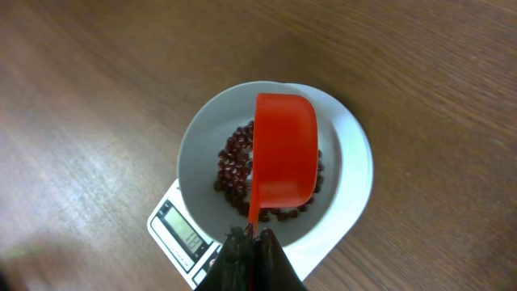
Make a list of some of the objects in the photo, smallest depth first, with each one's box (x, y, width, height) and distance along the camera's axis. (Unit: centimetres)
1. white bowl: [178, 82, 164, 164]; 21.6 cm
2. dark red bean: [237, 153, 12, 10]; 22.7 cm
3. white digital kitchen scale: [147, 84, 226, 205]; 25.7 cm

